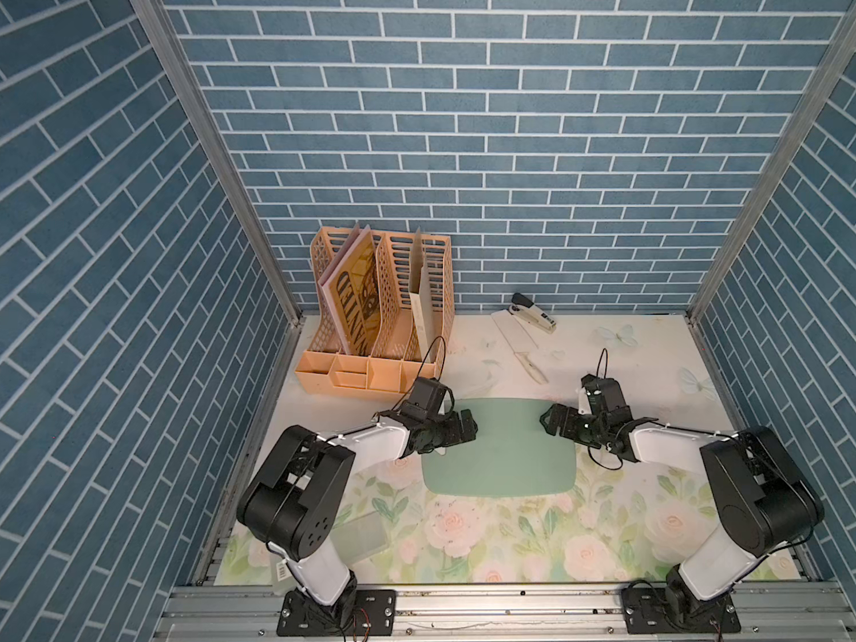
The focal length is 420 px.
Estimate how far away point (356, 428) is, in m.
0.598
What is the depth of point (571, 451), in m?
0.974
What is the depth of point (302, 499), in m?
0.471
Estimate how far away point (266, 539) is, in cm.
47.8
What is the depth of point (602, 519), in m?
0.865
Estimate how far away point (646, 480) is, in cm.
91.5
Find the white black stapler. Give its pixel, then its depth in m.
(520, 306), 1.211 m
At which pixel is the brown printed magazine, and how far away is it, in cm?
(350, 285), 95.3 cm
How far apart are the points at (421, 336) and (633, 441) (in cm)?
48.5
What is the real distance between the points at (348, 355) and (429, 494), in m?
0.381
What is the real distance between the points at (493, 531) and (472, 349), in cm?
47.6
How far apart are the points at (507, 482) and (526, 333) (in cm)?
43.8
